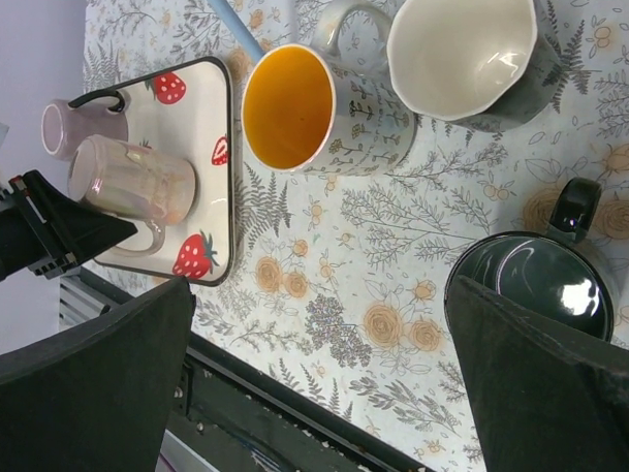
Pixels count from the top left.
In image coordinates, the gripper lies on the following side of the handle seen at (573, 211): left.
Looking at the gripper, you'd find the black mug seen at (546, 270) off to the right in this shot.
